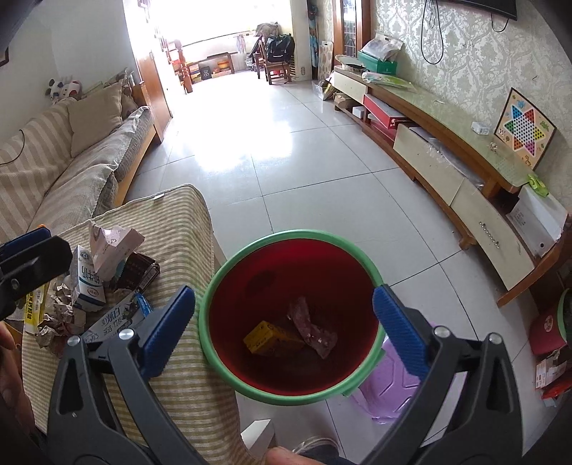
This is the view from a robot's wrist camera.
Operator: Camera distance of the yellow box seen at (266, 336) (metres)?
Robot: 0.341 m
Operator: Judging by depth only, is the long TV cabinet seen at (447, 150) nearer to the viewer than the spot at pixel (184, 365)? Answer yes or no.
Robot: no
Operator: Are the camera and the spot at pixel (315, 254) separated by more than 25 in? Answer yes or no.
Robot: no
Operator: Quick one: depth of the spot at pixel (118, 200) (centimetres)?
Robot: 89.3 cm
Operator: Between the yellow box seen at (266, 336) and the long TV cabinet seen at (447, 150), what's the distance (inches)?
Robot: 40.2 in
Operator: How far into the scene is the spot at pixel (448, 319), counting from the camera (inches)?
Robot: 22.8 in
